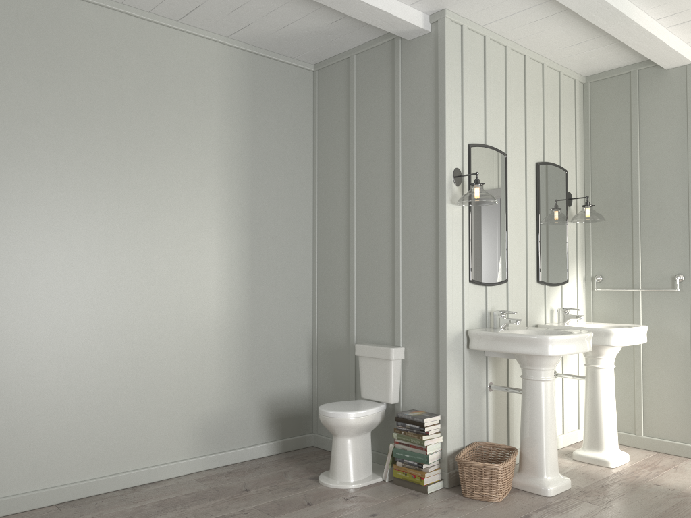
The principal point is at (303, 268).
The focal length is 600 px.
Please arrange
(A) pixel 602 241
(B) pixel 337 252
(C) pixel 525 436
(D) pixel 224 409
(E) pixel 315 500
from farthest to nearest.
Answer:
(A) pixel 602 241 → (B) pixel 337 252 → (D) pixel 224 409 → (C) pixel 525 436 → (E) pixel 315 500

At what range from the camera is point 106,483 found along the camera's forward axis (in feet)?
10.9

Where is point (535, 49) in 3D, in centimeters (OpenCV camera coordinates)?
(159, -150, 409)

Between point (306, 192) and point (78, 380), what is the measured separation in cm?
202

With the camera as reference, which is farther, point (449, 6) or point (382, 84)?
point (382, 84)

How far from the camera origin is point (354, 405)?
11.8 ft

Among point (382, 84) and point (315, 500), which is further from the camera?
point (382, 84)

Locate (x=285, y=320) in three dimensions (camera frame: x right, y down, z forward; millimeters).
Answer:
(-131, 362, 4173)

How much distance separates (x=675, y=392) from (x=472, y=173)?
216cm

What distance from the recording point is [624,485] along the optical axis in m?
3.48

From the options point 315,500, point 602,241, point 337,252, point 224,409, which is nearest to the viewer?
point 315,500

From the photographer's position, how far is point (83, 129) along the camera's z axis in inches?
129

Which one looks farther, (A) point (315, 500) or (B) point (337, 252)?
(B) point (337, 252)

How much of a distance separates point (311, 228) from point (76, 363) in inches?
74.2

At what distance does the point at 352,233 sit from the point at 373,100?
88cm

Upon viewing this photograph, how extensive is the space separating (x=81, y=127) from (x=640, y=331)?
3.64m

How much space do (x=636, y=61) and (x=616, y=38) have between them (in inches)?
32.1

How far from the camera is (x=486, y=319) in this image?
3.70 m

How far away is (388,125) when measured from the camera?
383cm

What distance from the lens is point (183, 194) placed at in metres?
3.68

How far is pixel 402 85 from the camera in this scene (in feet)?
12.3

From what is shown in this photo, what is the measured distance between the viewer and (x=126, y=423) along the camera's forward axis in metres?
3.41

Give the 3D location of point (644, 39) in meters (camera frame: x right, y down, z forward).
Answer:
(2.10, -1.41, 3.68)
